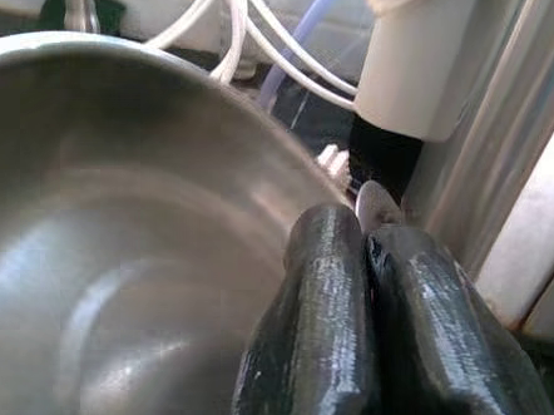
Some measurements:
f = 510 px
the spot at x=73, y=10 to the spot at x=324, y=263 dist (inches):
10
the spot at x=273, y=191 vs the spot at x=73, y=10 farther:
spot at x=73, y=10
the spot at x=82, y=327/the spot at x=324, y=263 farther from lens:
spot at x=82, y=327
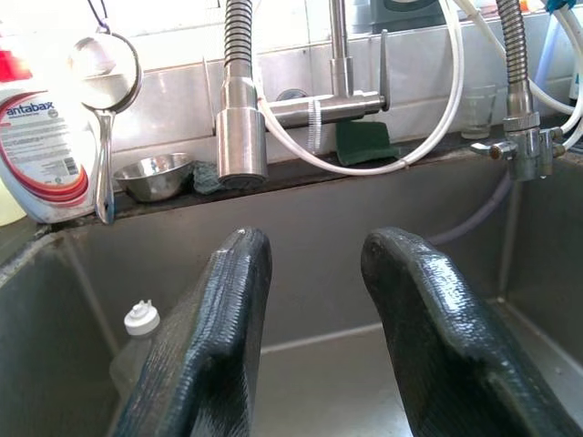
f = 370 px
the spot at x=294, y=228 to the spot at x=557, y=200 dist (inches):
11
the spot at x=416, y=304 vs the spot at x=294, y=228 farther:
spot at x=294, y=228
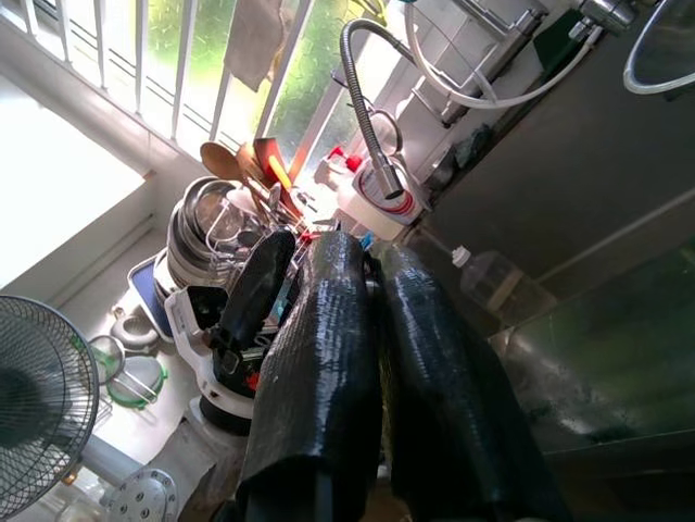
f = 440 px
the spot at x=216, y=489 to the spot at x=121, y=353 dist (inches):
41
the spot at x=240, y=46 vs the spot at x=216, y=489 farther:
spot at x=240, y=46
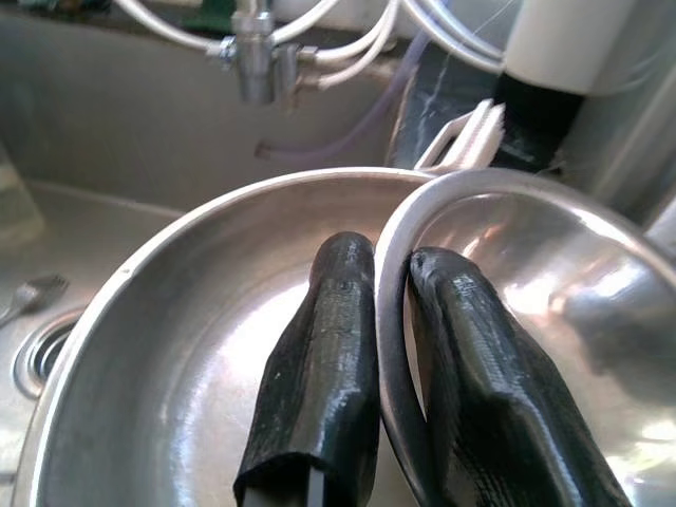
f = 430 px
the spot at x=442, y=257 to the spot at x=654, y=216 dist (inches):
6
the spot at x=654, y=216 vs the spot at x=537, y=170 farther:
spot at x=537, y=170
